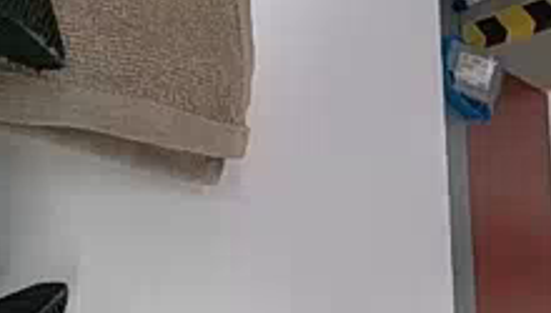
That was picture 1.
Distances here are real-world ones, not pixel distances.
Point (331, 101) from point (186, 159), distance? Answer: 11.3 cm
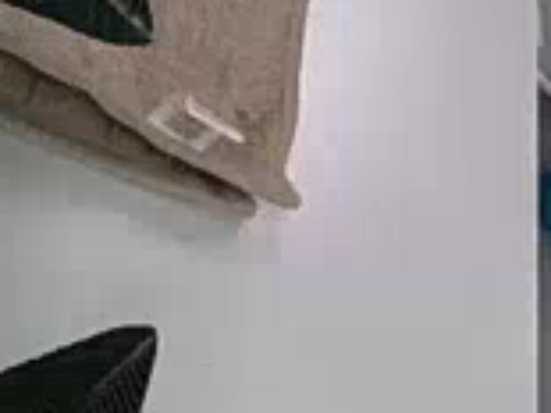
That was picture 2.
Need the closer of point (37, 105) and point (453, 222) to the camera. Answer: point (37, 105)
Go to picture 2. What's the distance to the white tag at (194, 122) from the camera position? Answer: 31.4 cm
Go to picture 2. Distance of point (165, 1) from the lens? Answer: 32.3 cm
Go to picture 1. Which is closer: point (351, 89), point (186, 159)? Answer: point (186, 159)
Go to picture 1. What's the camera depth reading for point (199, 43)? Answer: 24.2 cm
